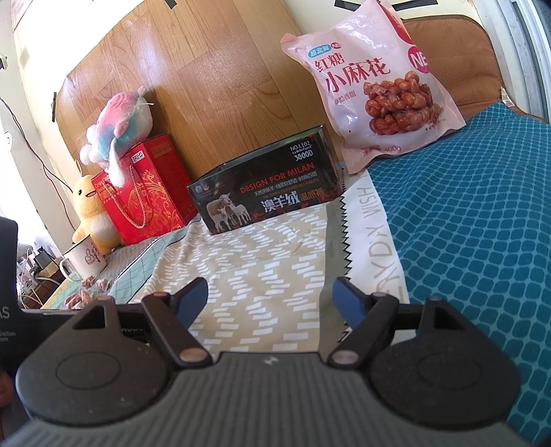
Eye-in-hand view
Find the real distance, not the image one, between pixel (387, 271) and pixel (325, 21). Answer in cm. 45.2 cm.
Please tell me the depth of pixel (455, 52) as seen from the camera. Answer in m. 0.306 m.
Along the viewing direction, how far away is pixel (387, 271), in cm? 15.6 cm.
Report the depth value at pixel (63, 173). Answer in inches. 26.0 in.
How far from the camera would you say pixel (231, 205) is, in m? 0.337 m.
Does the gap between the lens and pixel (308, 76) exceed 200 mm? Yes.
